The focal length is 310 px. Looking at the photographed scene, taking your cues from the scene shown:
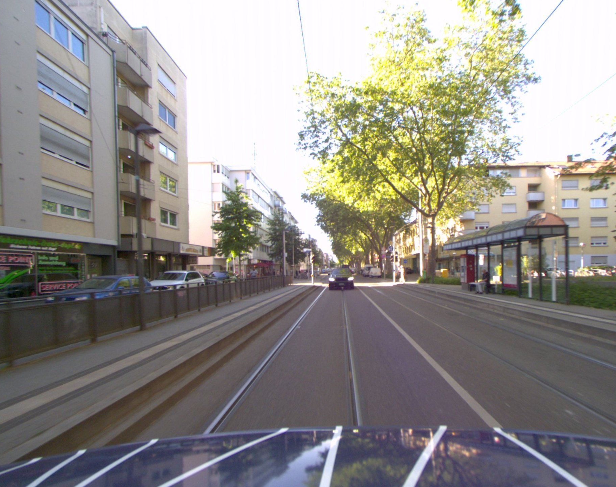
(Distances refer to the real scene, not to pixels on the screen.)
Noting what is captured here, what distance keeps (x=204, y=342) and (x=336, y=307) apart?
7.94 meters

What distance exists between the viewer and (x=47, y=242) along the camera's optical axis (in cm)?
1565

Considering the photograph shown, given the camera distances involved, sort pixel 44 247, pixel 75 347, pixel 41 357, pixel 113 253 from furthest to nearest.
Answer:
pixel 113 253
pixel 44 247
pixel 75 347
pixel 41 357

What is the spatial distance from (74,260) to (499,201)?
4927 centimetres

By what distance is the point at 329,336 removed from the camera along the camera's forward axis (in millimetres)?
7556

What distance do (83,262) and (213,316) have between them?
14378mm

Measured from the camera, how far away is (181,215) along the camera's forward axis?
90.5 ft

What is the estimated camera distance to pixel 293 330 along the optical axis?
860 cm

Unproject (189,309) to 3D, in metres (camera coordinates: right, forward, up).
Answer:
(-3.54, 9.61, -2.03)

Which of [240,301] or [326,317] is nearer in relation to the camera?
[326,317]

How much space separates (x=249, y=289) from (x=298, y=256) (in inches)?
1717

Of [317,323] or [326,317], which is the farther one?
[326,317]

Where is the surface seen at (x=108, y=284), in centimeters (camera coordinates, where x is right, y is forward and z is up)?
(-773, 1290, -168)

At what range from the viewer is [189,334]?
7049 mm

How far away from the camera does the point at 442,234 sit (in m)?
54.5

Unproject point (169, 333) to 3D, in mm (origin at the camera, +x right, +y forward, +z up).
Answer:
(-3175, 7370, -2107)

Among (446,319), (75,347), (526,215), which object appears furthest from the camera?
(526,215)

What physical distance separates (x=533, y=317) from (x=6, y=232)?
63.0ft

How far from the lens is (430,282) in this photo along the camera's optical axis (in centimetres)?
2450

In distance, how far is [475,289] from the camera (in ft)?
50.4

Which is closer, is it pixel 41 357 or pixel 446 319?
pixel 41 357

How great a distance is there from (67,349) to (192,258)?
23.6 metres

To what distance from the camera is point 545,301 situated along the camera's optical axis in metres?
10.2
